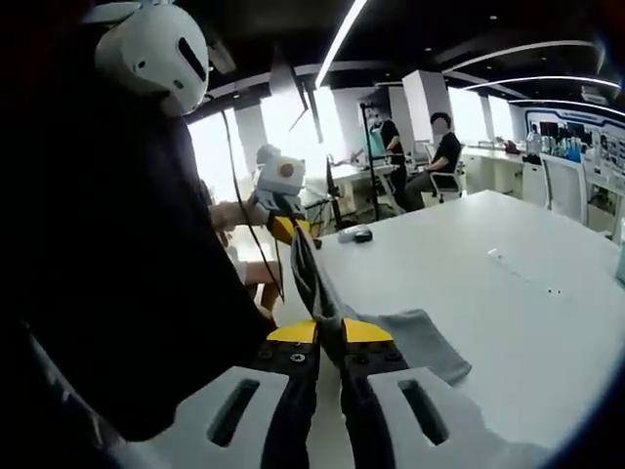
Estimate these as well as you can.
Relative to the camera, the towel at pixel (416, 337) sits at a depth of 306 millimeters.
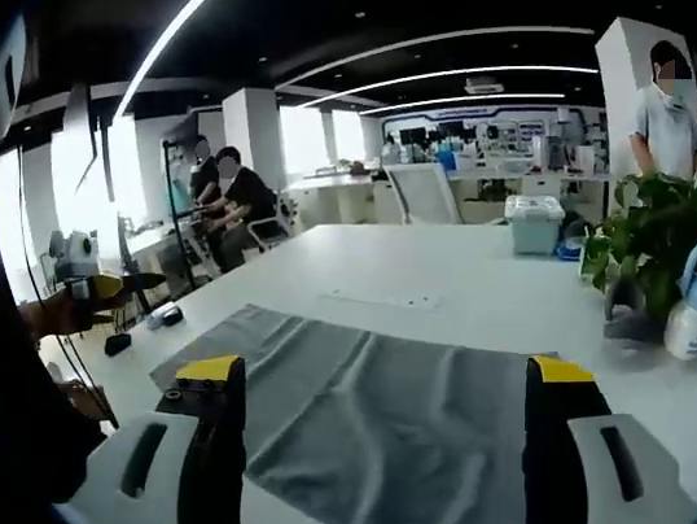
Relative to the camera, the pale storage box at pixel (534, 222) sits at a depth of 620 millimeters.
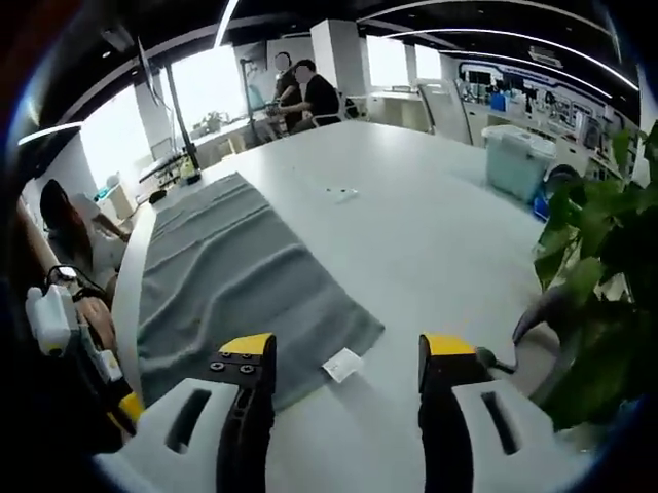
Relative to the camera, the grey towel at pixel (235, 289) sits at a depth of 275 millimeters.
